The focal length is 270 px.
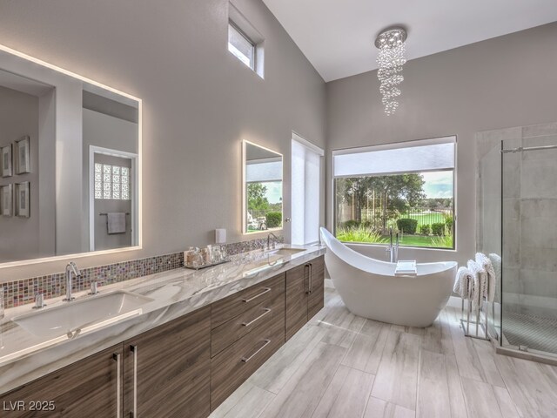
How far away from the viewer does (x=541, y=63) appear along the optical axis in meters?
3.21

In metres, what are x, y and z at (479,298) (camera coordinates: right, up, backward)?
(1.99, -0.88, -2.68)

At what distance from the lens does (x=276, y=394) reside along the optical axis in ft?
6.28

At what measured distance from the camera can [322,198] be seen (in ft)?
14.9

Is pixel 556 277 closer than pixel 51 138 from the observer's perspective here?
No

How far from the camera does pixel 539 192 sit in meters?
3.00

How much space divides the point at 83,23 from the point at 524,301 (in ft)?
14.9

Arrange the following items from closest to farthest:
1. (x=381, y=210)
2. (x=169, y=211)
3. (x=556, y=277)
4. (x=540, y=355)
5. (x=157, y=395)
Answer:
(x=157, y=395) → (x=169, y=211) → (x=540, y=355) → (x=556, y=277) → (x=381, y=210)

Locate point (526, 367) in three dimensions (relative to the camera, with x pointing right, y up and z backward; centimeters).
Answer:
(206, -132, -224)

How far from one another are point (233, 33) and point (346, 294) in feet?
10.3

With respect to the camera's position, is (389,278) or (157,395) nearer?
(157,395)

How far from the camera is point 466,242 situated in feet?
11.8

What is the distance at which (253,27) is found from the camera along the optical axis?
9.14ft

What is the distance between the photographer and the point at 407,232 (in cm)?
398

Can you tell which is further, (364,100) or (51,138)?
(364,100)

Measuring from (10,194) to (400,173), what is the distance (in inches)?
163

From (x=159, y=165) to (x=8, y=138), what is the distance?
2.50 ft

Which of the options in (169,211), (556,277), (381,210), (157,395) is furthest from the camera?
(381,210)

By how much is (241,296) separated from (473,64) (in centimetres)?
415

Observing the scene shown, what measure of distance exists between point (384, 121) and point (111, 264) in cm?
394

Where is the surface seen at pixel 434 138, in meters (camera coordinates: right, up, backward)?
(2.17, 0.97, -3.75)

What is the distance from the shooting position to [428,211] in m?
3.86

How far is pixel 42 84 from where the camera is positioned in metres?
1.30
